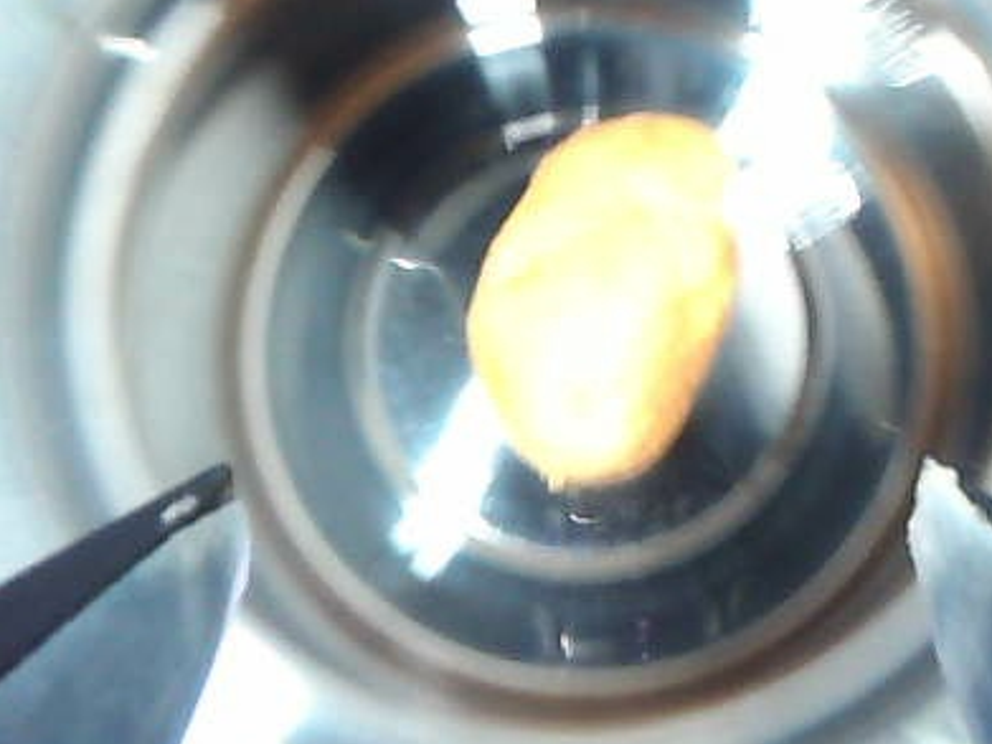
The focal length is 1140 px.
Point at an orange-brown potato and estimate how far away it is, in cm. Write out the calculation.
Pixel: (607, 298)
Opposite edges: (532, 466), (681, 116)
Apparent size = sqrt((681 - 532)^2 + (466 - 116)^2) = 380 px
True size ≈ 9.2 cm
Distance = focal length * true size / apparent size = 1140 * 9.2 / 380 = 27.6 cm
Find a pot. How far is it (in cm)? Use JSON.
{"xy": [82, 255], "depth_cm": 25.0}
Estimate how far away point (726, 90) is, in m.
0.30
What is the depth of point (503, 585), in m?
0.30
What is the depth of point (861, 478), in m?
0.30
